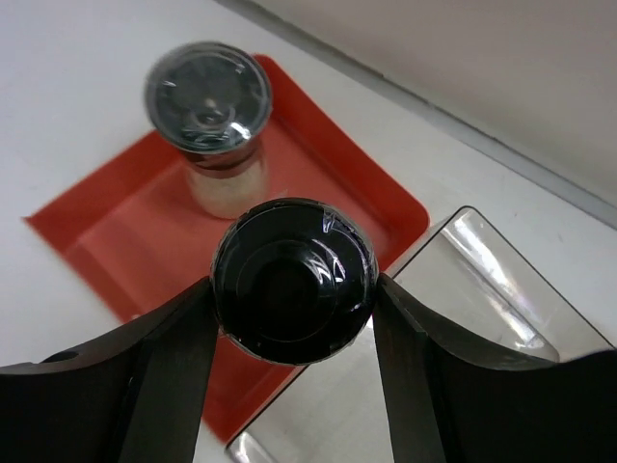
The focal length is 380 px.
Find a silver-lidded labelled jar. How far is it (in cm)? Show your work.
Location: (208, 91)
Opposite edges: (179, 148), (271, 96)
Apparent size = √((271 − 179)² + (148 − 96)²) = 106 px
Real size ≈ 5.2 cm
Distance from the camera = focal length × real size / apparent size = 380 × 5.2 / 106 = 18.6 cm
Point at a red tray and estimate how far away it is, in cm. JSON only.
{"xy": [129, 227], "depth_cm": 29.5}
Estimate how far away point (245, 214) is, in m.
0.13
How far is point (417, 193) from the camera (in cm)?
33.4
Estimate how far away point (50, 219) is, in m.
0.25
